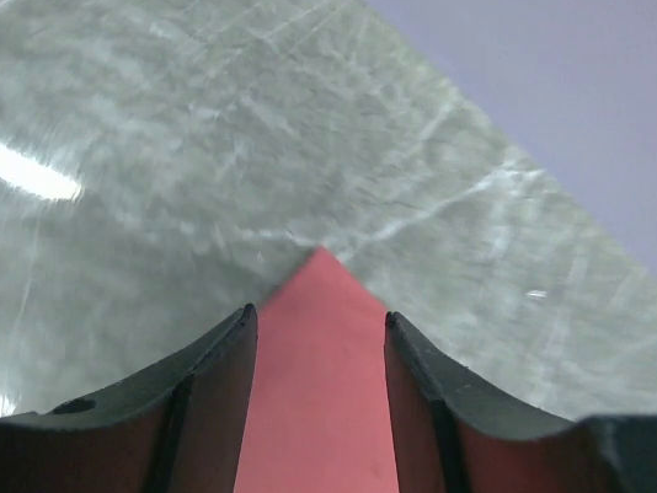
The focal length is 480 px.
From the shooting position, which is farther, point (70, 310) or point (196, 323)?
point (196, 323)

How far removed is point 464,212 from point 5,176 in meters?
0.290

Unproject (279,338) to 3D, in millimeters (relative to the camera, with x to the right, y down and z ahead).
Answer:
(-31, 59, 306)

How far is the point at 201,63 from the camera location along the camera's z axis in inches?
10.82

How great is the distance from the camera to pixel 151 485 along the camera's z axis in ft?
0.224

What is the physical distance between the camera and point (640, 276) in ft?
1.541

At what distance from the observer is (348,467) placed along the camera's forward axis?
13.17 inches

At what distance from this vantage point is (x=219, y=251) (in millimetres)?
286

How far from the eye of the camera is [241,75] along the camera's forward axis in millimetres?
285

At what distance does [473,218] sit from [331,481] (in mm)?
219

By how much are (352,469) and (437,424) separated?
29.6cm

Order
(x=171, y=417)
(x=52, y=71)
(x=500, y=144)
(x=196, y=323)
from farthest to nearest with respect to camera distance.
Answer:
1. (x=500, y=144)
2. (x=196, y=323)
3. (x=52, y=71)
4. (x=171, y=417)

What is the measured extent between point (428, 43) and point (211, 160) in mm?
169

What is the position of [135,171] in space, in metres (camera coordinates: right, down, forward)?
(-0.104, -0.041, 0.264)

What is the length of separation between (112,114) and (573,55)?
0.258 m

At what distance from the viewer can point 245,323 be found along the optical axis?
0.130m

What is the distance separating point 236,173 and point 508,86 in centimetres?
19.3

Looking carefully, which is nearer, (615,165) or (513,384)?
(615,165)

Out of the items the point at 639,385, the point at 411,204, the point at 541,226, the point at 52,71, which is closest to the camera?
the point at 52,71

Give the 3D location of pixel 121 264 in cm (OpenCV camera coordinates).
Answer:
(-11.2, 1.0, 26.3)

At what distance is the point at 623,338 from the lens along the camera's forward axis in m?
0.465

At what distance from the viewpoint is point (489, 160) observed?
372 millimetres

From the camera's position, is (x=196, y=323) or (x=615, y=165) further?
(x=615, y=165)
